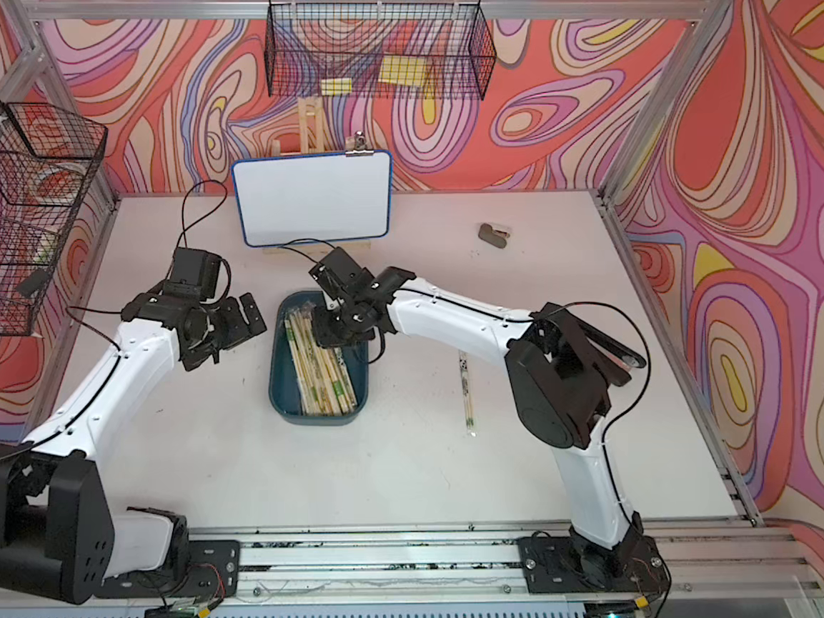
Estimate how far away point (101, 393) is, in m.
0.489
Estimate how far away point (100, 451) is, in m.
0.451
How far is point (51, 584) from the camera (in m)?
0.413
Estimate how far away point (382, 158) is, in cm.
97.1
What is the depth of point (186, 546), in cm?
68.3
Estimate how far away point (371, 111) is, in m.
1.106
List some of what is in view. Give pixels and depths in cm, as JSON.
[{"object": "yellow sticky note", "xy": [399, 70], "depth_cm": 91.2}, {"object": "aluminium frame post", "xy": [662, 101], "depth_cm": 104.9}, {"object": "olive and white stapler", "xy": [487, 233], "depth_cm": 112.8}]
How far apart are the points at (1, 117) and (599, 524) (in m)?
1.013
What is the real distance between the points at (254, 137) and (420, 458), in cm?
72.8
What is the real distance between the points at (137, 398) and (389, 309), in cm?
31.0
